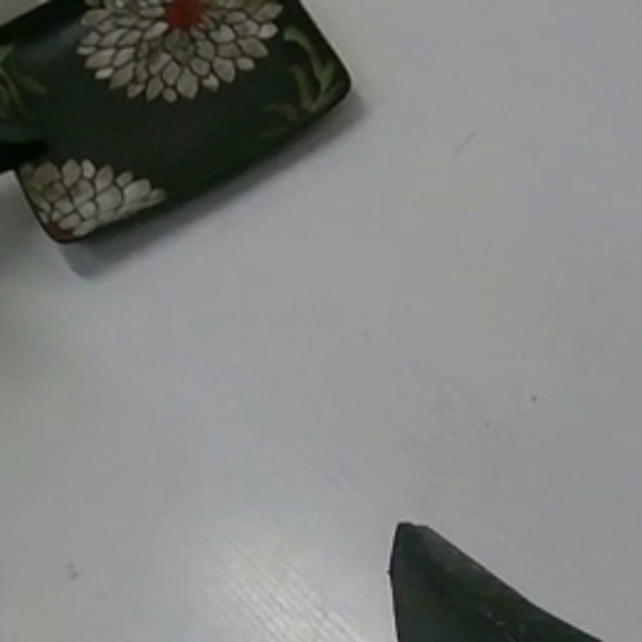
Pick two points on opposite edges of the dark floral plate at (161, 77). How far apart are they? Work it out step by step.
Physical size: about 16.8 cm
Edges: (46, 139), (298, 3)
Size in pixels = sqrt((298 - 46)^2 + (139 - 3)^2) = 286 px
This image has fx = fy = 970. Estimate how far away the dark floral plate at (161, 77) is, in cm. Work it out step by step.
Depth = focal length * physical size / size in pixels = 970 * 16.8 / 286 = 57.0 cm
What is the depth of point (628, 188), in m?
0.458
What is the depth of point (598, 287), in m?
0.436
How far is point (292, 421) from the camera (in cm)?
45.5
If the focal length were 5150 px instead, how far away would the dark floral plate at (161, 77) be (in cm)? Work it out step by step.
Depth = focal length * physical size / size in pixels = 5150 * 16.8 / 286 = 302.5 cm
